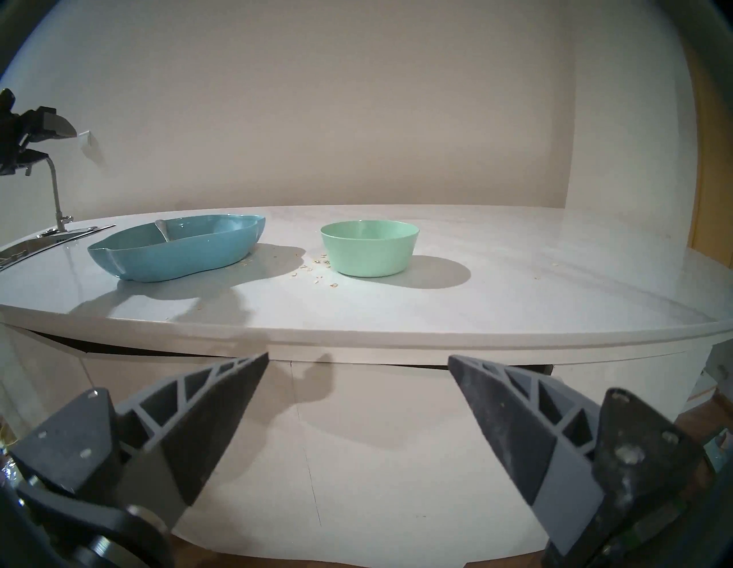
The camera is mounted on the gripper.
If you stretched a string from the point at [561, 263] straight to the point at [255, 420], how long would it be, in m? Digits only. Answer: 0.439
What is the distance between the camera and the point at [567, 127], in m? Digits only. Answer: 1.026
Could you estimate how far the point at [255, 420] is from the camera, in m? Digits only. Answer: 0.256
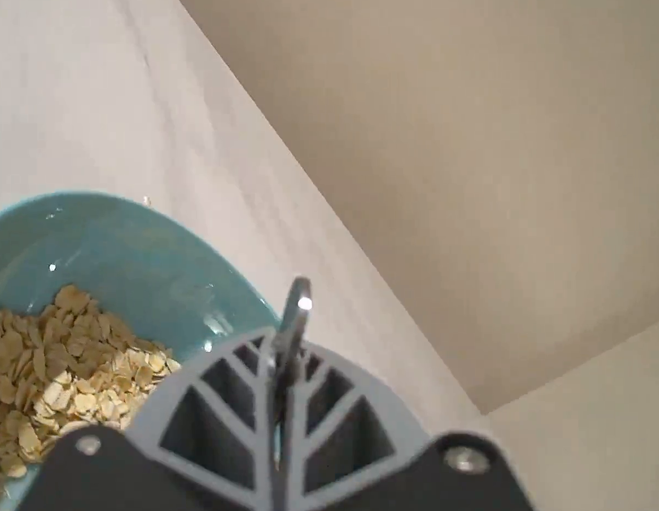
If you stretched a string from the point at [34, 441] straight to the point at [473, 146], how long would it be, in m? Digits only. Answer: 0.989
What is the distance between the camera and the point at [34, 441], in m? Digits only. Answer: 0.139
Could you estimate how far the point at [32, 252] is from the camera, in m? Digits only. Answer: 0.142
